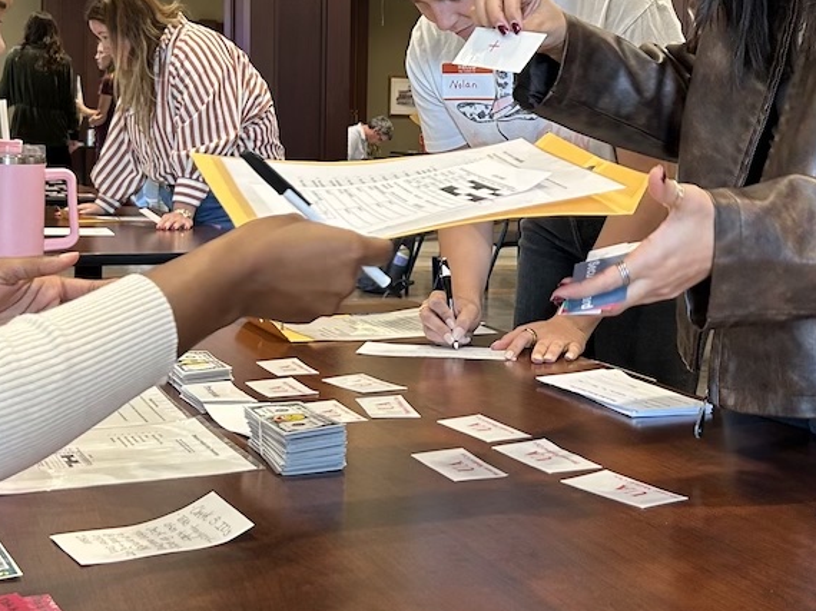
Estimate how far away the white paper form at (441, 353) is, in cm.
193.0
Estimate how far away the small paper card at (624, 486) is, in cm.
122.6
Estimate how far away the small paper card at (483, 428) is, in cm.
147.4
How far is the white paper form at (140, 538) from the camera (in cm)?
108.1
